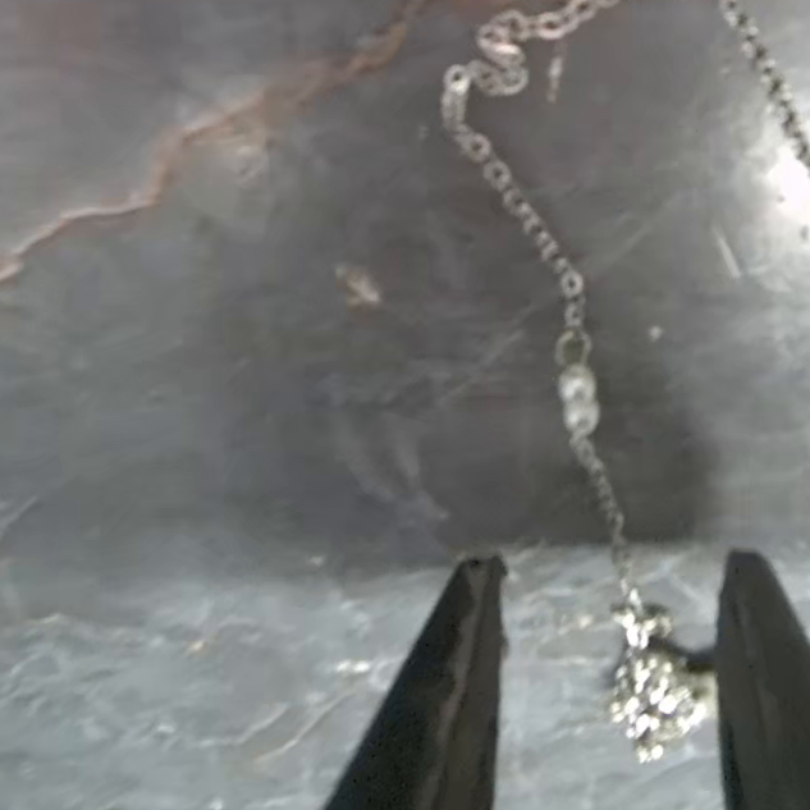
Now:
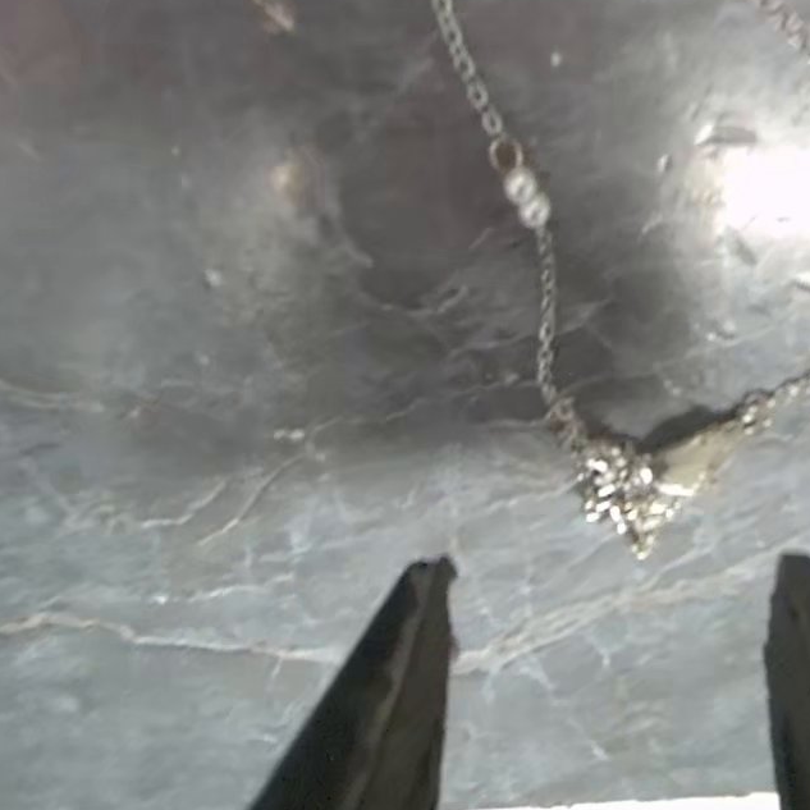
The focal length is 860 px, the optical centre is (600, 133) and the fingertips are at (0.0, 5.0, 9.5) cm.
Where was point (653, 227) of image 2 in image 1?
[745, 487]
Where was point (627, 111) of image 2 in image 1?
[727, 382]
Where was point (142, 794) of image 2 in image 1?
out of view
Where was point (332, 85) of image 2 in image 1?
[416, 354]
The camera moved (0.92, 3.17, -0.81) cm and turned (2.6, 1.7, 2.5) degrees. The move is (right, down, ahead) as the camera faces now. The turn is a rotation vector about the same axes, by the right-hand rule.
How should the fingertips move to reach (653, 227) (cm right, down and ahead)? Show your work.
Match in image 1: (745, 487)
Lens distortion: small
Corrected for the turn = (745, 487) rotated by (-2.6, -1.7, -2.5) degrees = (738, 525)
Parallax in y = 525 - 227 = 298 px
Pixels from centre = 525 - 133 = 392 px
Depth = (focal length * move down - pixels from centre * move ahead) / parallax = (860 * 3.17 - 392 * (-0.81)) / 298 = (2726.2 - (-317.52)) / 298 = 3043.72 / 298 = 10.2 cm
Right of the camera = (x - centre x) * depth / focal length = (653 - 600) * 10.2 / 860 = 0.6 cm
Down from the camera = (y - centre y) * depth / focal length = (227 - 133) * 10.2 / 860 = 1.1 cm
From the fingertips = (right, down, depth) - fingertips = (0.6, 1.1, 10.2) - (0.0, 5.0, 9.5) = (0.6, -3.9, 0.7) cm
If I closed now, would that point be between the fingertips? no
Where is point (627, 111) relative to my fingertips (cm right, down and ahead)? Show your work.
Match in image 1: (727, 382)
Lens distortion: small
Corrected for the turn = (727, 382) rotated by (-2.6, -1.7, -2.5) degrees = (714, 418)
Parallax in y = 418 - 111 = 307 px
Pixels from centre = 418 - 133 = 285 px
Depth = (focal length * move down - pixels from centre * move ahead) / parallax = (860 * 3.17 - 285 * (-0.81)) / 307 = (2726.2 - (-230.85)) / 307 = 2957.05 / 307 = 9.6 cm
Right of the camera = (x - centre x) * depth / focal length = (627 - 600) * 9.6 / 860 = 0.3 cm
Down from the camera = (y - centre y) * depth / focal length = (111 - 133) * 9.6 / 860 = -0.2 cm
From the fingertips = (right, down, depth) - fingertips = (0.3, -0.2, 9.6) - (0.0, 5.0, 9.5) = (0.3, -5.2, 0.1) cm
If I closed now, would that point be between the fingertips? no
